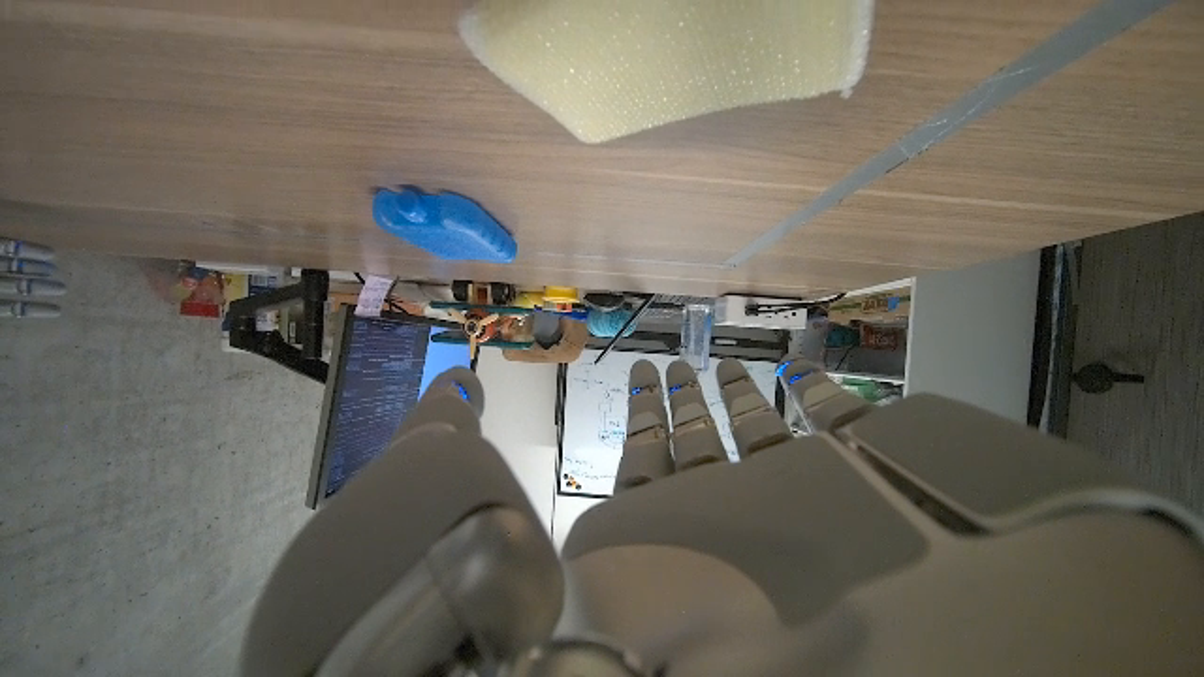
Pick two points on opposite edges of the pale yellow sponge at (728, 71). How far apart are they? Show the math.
Actual span ~ 11.6 cm
Edges: (493, 71), (860, 71)
Span in the image = 860 - 493 = 367 px
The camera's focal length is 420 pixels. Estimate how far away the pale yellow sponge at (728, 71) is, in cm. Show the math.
Distance = focal length * actual span / span in the image = 420 * 11.6 / 367 = 13.3 cm
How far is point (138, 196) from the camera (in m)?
0.386
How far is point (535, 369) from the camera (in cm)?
255.8
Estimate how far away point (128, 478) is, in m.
1.005
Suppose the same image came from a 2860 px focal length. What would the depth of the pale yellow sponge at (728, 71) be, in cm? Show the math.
Distance = focal length * actual span / span in the image = 2860 * 11.6 / 367 = 90.4 cm
